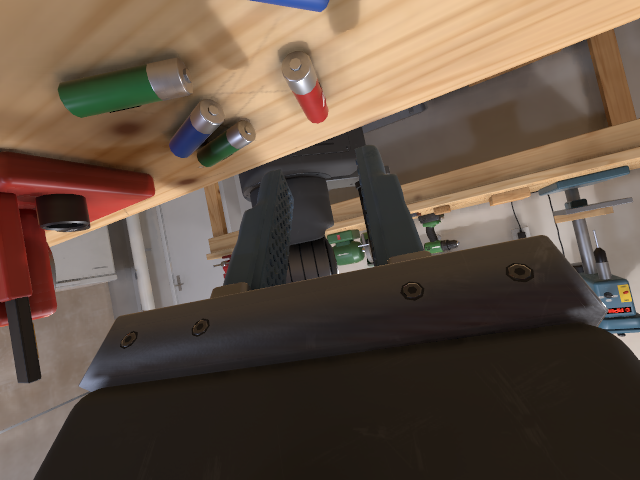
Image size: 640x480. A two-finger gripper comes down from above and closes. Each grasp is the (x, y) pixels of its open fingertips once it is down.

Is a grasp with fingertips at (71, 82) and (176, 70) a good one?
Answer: No

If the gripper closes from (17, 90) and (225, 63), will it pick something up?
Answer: Yes

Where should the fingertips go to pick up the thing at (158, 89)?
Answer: [[35, 90], [212, 66]]

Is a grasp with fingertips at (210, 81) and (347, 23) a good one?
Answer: No

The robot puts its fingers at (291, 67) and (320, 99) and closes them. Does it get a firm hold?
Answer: No

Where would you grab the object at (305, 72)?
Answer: [[275, 95], [342, 73]]

